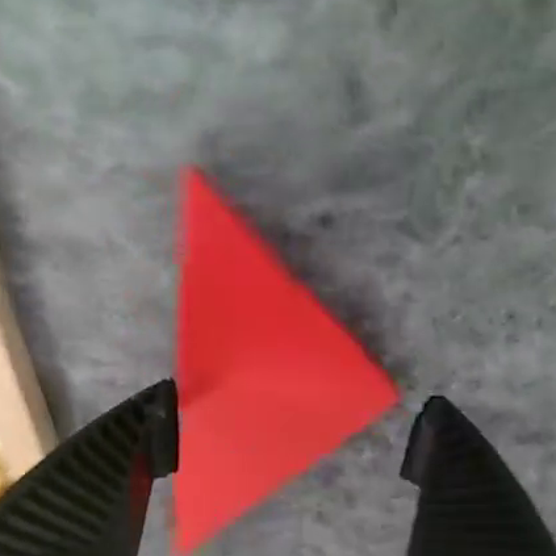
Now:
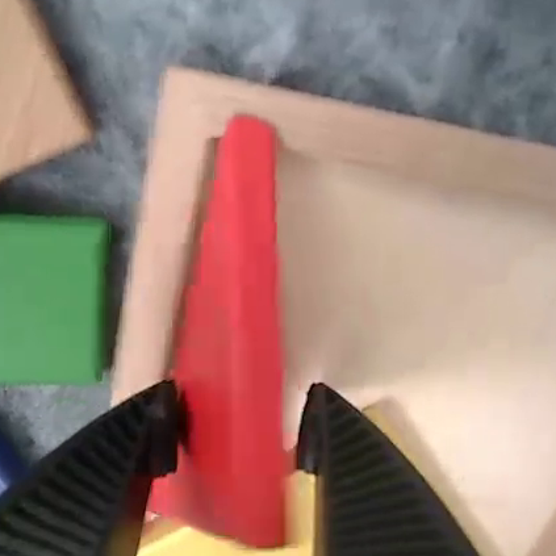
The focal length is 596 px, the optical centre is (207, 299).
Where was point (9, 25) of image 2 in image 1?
out of view
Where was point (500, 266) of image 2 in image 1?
out of view
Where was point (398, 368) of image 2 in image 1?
out of view
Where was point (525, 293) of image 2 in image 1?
out of view
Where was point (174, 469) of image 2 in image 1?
on the gripper
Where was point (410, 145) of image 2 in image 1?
out of view
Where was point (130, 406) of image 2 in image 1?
on the gripper
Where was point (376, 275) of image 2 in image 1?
out of view
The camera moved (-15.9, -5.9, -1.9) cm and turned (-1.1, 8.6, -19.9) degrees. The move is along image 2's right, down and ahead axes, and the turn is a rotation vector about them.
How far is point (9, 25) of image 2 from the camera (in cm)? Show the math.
Match in image 1: out of view, so can't triangulate
Estimated depth: about 10.2 cm
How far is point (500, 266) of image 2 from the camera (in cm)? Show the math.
Match in image 1: out of view, so can't triangulate
Estimated depth: about 12.4 cm
